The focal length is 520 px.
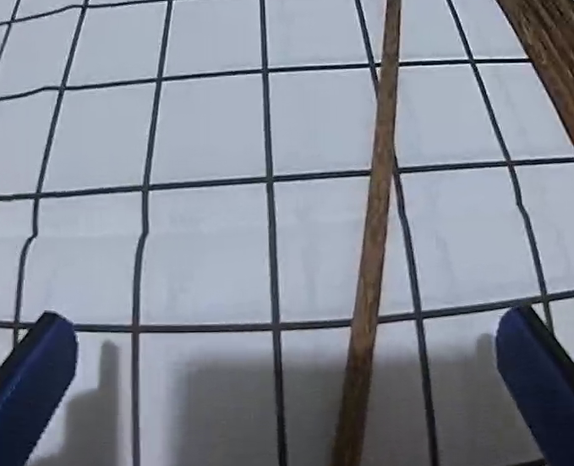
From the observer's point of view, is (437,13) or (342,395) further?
(437,13)

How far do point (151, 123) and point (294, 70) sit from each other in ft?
0.180

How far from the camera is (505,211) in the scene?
0.155 m

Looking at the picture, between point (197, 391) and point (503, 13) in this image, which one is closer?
point (197, 391)

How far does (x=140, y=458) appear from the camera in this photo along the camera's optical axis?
130mm

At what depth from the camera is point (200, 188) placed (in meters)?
0.163

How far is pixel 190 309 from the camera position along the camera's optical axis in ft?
0.479

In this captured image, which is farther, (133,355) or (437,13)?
(437,13)

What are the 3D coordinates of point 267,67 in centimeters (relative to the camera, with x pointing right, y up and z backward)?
(-0.7, 6.0, -18.4)

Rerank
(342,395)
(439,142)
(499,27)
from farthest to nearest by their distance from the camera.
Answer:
1. (499,27)
2. (439,142)
3. (342,395)

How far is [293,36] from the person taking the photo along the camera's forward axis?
19.0cm

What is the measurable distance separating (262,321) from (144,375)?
37 millimetres

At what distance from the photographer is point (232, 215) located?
15.8 cm

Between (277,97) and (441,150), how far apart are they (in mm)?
59

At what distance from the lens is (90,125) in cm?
17.5

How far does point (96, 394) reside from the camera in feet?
0.449

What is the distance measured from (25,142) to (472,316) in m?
0.163

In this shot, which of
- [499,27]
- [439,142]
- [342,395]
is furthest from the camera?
[499,27]

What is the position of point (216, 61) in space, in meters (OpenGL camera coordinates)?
(-0.026, 0.064, -0.186)

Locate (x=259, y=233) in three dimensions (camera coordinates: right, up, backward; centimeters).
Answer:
(-0.8, 0.0, -15.6)

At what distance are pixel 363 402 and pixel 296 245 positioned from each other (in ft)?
0.163

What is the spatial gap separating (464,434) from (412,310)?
38 mm

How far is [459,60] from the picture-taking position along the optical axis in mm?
182
